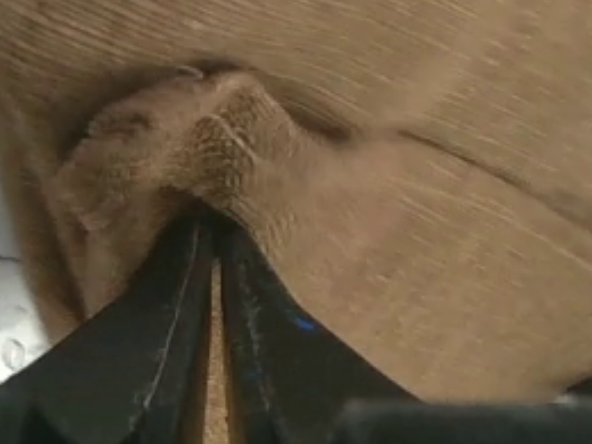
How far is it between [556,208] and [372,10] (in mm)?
123

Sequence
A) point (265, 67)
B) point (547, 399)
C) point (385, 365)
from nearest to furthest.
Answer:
point (265, 67) < point (385, 365) < point (547, 399)

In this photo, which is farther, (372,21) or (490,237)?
(490,237)

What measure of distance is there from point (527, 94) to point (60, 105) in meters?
0.11

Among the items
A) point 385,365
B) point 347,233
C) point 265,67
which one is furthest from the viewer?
point 385,365

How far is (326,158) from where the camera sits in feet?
0.50

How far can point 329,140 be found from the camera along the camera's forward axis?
0.497 ft

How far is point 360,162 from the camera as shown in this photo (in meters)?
0.17

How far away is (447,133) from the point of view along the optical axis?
0.597 feet

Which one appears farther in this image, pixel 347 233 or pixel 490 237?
pixel 490 237

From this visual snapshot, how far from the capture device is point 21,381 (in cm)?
8.4

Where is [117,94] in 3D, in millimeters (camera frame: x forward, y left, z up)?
(116, 24, 17)

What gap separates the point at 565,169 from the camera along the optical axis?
0.23m

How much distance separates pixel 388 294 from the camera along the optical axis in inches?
7.91

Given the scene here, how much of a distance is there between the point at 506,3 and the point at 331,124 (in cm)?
4.0

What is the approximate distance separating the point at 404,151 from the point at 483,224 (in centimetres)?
4.8

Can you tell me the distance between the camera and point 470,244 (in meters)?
0.21

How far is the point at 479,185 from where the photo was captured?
8.00 inches

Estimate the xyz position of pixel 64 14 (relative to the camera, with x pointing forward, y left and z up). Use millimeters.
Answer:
(105, 28, 25)

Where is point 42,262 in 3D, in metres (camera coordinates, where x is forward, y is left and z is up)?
(0.132, 0.038, -0.006)

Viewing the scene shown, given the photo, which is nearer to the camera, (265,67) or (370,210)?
(265,67)

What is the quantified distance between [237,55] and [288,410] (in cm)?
6.1

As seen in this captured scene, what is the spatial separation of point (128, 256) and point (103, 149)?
1.8 centimetres
